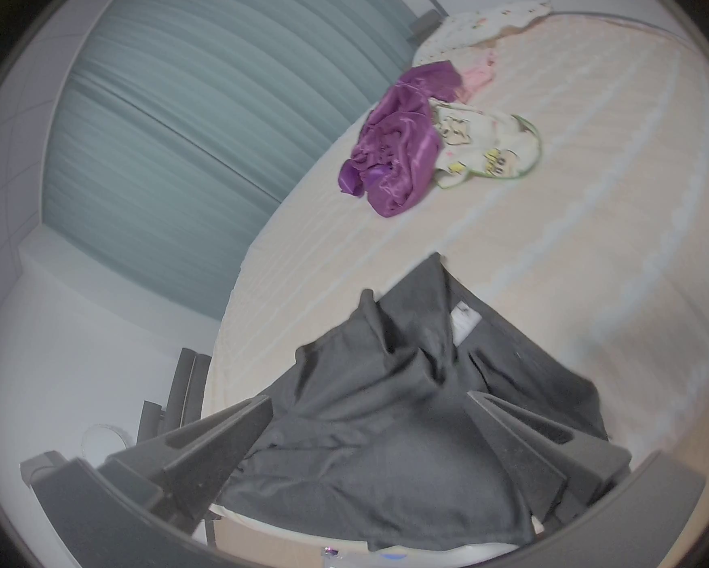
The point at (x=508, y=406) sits 2.5 in from the camera.
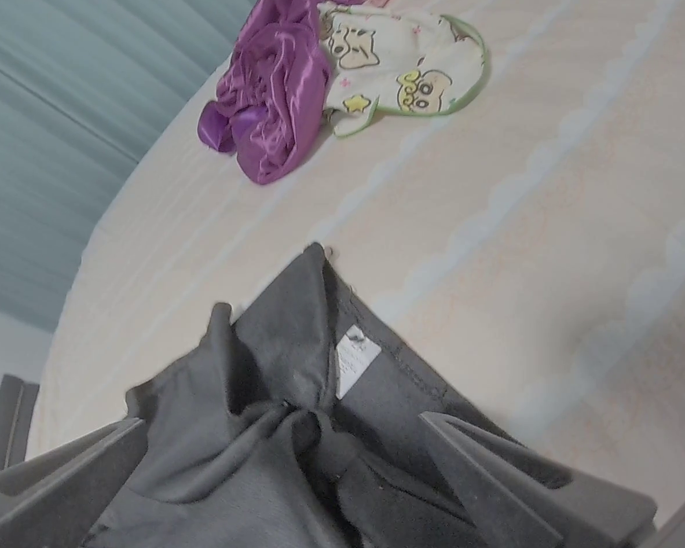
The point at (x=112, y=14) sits 31.7 in from the camera.
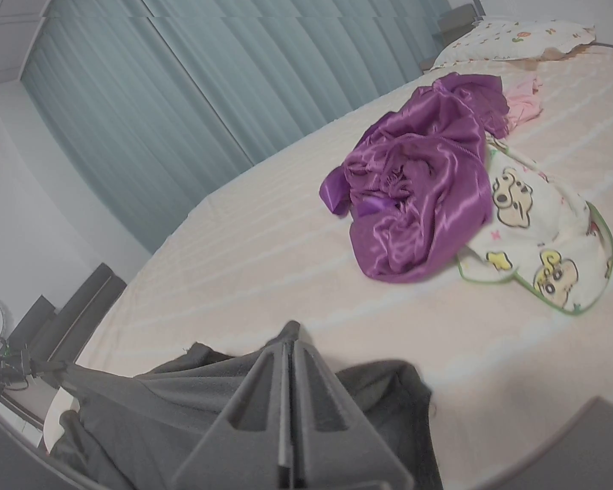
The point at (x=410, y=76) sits 46.1 in from the camera.
